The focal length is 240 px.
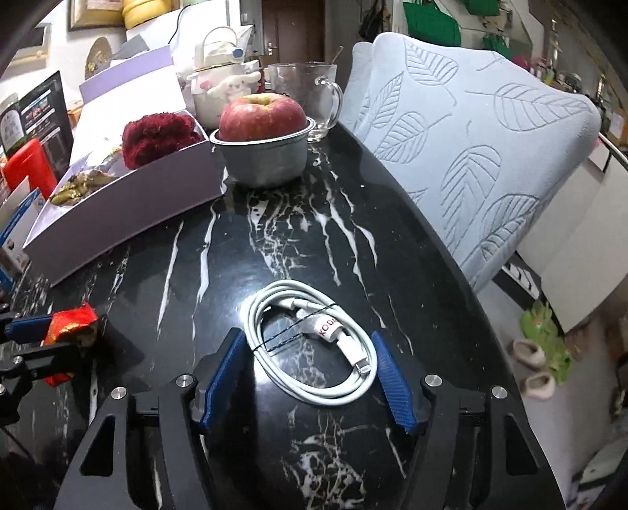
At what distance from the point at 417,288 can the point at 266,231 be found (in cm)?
11.4

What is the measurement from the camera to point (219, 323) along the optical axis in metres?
0.130

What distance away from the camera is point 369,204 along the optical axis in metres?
0.200

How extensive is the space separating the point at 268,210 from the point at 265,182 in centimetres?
2.8

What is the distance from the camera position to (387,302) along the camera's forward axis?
0.456 ft

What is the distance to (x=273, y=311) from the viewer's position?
0.442ft

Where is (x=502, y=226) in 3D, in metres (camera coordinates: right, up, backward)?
(0.223, 0.048, -0.209)

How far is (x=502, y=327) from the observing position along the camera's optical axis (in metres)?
0.841

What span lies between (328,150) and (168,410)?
0.291m

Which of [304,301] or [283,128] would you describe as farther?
[283,128]

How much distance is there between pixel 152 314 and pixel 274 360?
8.7cm

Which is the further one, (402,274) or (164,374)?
(402,274)

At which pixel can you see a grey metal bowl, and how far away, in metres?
(267, 161), 0.178 metres

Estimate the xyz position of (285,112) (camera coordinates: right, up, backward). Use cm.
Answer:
(-1.8, 12.2, -16.2)

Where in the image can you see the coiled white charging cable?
(314, 345)

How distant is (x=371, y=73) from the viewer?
356 millimetres

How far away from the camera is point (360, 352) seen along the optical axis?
4.30 inches

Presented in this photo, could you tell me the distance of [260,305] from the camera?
127 mm

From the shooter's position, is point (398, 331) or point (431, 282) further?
point (431, 282)
